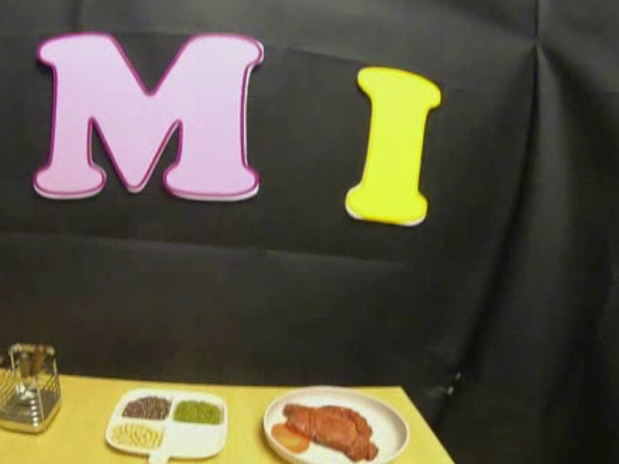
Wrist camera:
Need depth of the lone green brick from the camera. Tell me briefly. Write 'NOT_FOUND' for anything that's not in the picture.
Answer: NOT_FOUND
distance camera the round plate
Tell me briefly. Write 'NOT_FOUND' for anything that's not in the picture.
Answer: About 61.5 cm from the camera.
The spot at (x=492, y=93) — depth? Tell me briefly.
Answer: The camera is 84.6 cm from the spot at (x=492, y=93).
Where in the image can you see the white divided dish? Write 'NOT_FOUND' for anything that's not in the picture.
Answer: (x=169, y=446)
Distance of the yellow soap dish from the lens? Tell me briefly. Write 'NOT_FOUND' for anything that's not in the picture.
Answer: NOT_FOUND
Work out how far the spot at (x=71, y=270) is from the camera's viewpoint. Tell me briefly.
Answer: About 68.2 cm from the camera.
